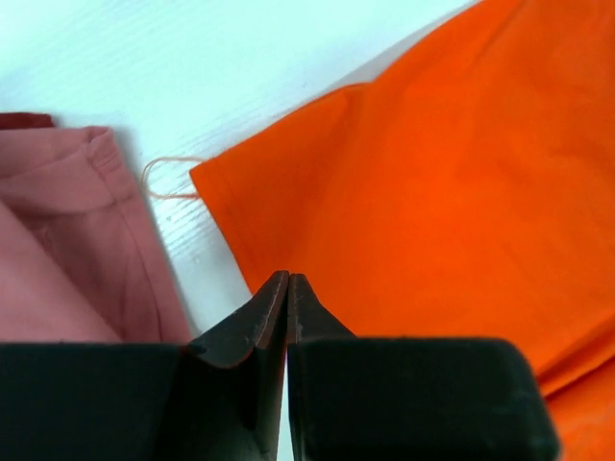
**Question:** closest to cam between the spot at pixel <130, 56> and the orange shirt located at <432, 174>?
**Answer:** spot at pixel <130, 56>

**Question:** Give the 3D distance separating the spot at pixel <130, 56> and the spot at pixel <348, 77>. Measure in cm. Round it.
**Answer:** 12

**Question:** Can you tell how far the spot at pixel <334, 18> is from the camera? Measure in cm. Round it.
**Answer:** 21

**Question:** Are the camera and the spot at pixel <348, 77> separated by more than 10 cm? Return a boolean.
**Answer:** true

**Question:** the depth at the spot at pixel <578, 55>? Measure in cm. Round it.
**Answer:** 23

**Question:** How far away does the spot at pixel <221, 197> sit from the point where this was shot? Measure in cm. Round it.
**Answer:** 22

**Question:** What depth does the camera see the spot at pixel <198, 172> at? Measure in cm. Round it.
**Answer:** 22

